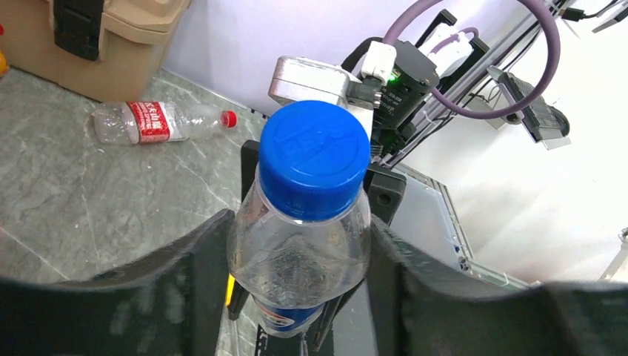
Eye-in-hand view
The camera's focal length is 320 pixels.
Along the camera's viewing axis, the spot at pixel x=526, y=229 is 155.9 centimeters out.
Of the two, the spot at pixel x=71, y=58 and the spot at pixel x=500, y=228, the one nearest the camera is the spot at pixel x=71, y=58.
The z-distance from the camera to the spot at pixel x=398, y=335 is 9.1 centimeters.
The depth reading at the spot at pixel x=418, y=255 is 9.4 centimeters.
